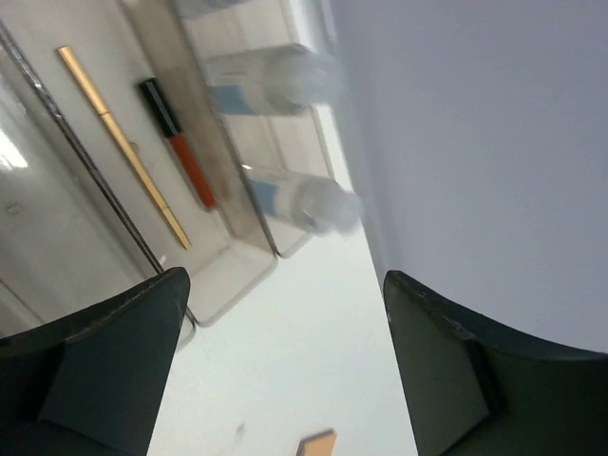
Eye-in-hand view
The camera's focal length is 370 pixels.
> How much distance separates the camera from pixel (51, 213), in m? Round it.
0.22 m
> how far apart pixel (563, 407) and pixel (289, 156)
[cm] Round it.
31 cm
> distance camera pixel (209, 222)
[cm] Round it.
30 cm
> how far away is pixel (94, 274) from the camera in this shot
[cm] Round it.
25 cm
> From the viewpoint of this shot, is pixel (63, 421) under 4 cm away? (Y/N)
N
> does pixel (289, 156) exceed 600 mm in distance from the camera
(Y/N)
N
